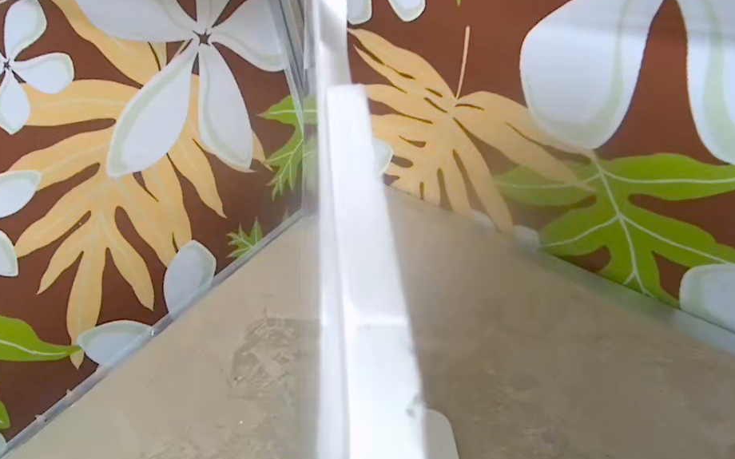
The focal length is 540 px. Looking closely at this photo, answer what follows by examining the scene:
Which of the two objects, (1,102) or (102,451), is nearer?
(1,102)

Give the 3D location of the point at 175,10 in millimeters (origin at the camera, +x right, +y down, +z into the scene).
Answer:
(-175, -185, 464)

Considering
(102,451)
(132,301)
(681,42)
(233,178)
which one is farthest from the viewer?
(233,178)

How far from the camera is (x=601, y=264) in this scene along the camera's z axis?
0.484 metres

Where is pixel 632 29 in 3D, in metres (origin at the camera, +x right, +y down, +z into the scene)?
(0.155, -0.113, 0.365)

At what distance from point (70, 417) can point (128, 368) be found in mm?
62

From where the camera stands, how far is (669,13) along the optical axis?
346 millimetres

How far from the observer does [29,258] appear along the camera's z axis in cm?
43.2

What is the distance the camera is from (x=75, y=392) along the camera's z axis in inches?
20.03

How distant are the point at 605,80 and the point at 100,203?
0.415 m

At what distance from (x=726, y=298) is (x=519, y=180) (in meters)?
0.160

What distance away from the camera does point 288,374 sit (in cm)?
43.5

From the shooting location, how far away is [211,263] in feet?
1.933

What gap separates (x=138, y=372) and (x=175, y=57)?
0.900 ft

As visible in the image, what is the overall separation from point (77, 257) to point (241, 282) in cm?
16.0

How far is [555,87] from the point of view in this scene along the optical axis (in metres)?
0.420

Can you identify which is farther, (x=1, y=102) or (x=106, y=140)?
(x=106, y=140)

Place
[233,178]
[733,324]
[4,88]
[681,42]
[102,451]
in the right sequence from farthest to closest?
[233,178]
[733,324]
[102,451]
[4,88]
[681,42]

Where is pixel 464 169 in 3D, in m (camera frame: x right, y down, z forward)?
(0.085, -0.052, 0.533)

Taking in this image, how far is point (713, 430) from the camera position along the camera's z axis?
36.4cm

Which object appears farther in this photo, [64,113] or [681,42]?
[64,113]

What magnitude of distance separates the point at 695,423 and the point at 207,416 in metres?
0.330

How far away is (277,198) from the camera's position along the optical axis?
0.632 metres
